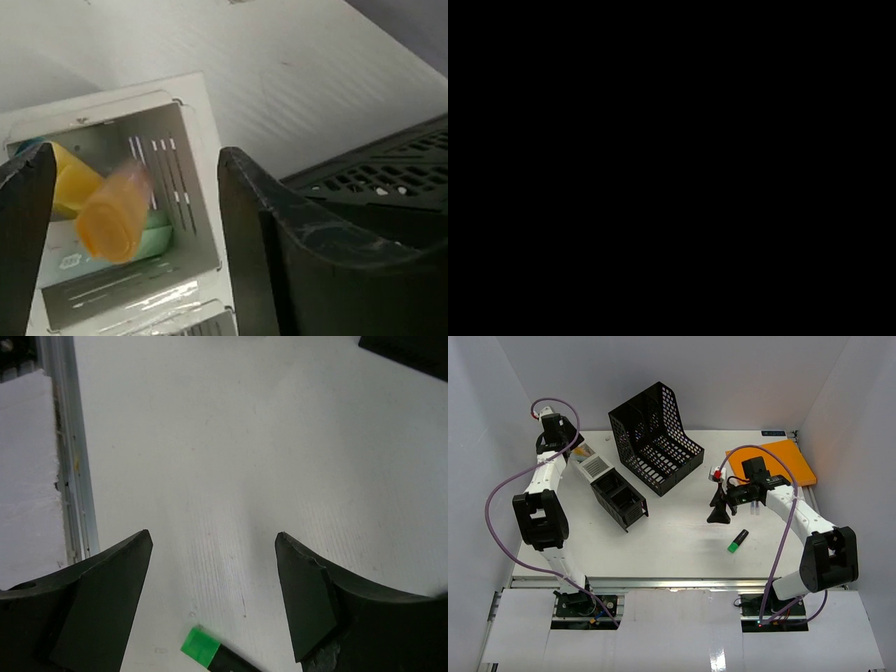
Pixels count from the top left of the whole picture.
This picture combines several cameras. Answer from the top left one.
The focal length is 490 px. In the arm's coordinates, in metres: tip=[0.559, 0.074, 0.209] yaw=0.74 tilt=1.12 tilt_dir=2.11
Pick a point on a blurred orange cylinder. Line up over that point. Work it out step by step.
Blurred orange cylinder: pixel (109, 218)
Going straight down, the gripper lands at: (90, 167)
Gap right in the image ≈ 0.002 m
Gap up in the image ≈ -0.020 m
Image right, in the arm's axes = (cos(yaw), sin(yaw)) = (cos(0.74), sin(0.74)) = (0.738, 0.674)
Image up, in the arm's axes = (-sin(yaw), cos(yaw)) = (-0.674, 0.738)
Move = gap right × image right + gap up × image up = 0.002 × (0.738, 0.674) + (-0.020) × (-0.674, 0.738) = (0.015, -0.013) m
New position = tip + move = (0.559, 0.074) + (0.015, -0.013) = (0.574, 0.061) m
Length of the move = √(0.015² + (-0.013)²) = 0.01985 m
Lined up already (within 0.02 m)? 0.01985 < 0.02, so yes
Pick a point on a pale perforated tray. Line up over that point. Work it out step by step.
Pale perforated tray: pixel (181, 171)
Going straight down, the gripper lands at: (90, 167)
Gap right in the image ≈ 0.045 m
Gap up in the image ≈ -0.001 m
Image right, in the arm's axes = (cos(yaw), sin(yaw)) = (cos(0.74), sin(0.74)) = (0.738, 0.674)
Image up, in the arm's axes = (-sin(yaw), cos(yaw)) = (-0.674, 0.738)
Move = gap right × image right + gap up × image up = 0.045 × (0.738, 0.674) + (-0.001) × (-0.674, 0.738) = (0.034, 0.030) m
New position = tip + move = (0.559, 0.074) + (0.034, 0.030) = (0.593, 0.104) m
Length of the move = √(0.034² + 0.030²) = 0.045 m
Lined up already (within 0.02 m)? 0.045 ≥ 0.02, so no
